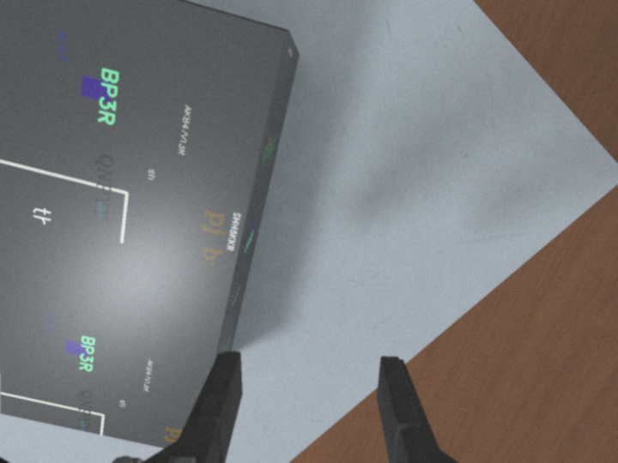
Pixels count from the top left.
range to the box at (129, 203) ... 14.7 cm
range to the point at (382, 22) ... 19.6 cm
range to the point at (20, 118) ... 13.8 cm
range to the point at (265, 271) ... 24.2 cm
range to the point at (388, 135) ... 21.4 cm
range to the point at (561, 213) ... 22.6 cm
